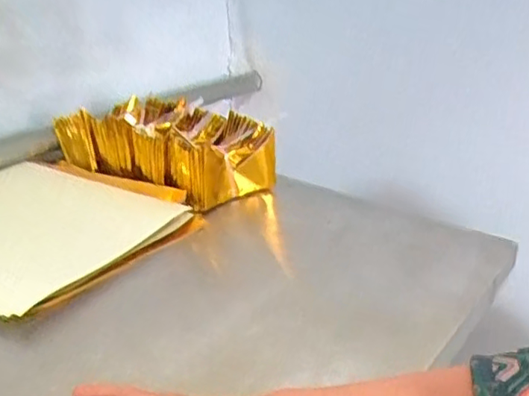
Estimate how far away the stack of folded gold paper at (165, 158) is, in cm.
71.1
